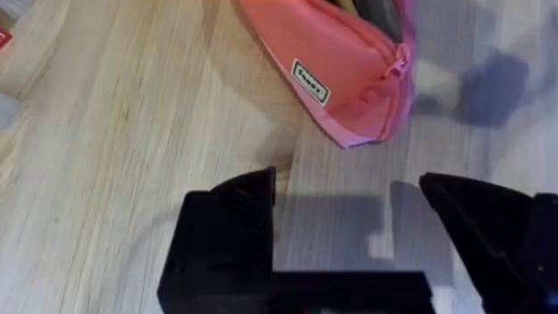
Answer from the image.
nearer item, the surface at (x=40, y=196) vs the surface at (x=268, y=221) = surface at (x=268, y=221)
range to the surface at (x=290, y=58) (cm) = 24
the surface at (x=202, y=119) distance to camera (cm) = 28
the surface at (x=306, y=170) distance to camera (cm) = 26
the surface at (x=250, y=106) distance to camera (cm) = 28
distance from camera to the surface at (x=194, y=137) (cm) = 27
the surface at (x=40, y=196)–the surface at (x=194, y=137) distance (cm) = 13
